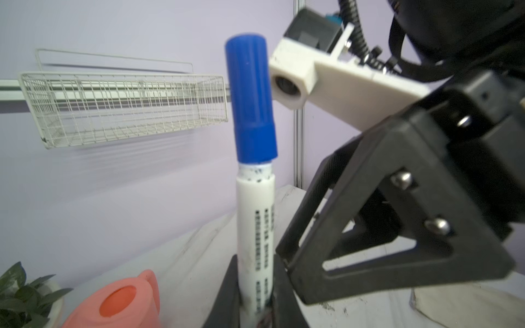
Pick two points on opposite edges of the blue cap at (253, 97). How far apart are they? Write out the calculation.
Physical span ~ 1.2 cm
Edge pixels: (231, 100), (271, 96)
Span in the image = sqrt((271 - 231)**2 + (100 - 96)**2) = 40 px
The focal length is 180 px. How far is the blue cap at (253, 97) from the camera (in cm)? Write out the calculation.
Distance from the camera = focal length * physical span / span in the image = 180 * 1.2 / 40 = 5.4 cm
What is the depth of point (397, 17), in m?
0.128
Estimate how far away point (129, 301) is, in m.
0.260
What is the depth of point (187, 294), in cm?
37.1
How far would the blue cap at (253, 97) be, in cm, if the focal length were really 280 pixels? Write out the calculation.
Distance from the camera = focal length * physical span / span in the image = 280 * 1.2 / 40 = 8.4 cm
